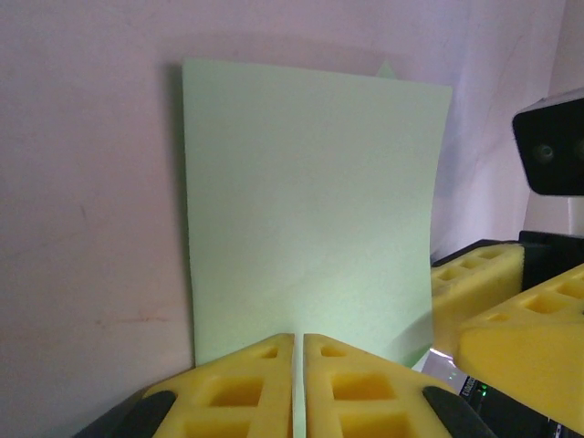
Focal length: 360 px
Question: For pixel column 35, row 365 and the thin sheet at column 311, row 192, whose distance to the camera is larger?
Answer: thin sheet at column 311, row 192

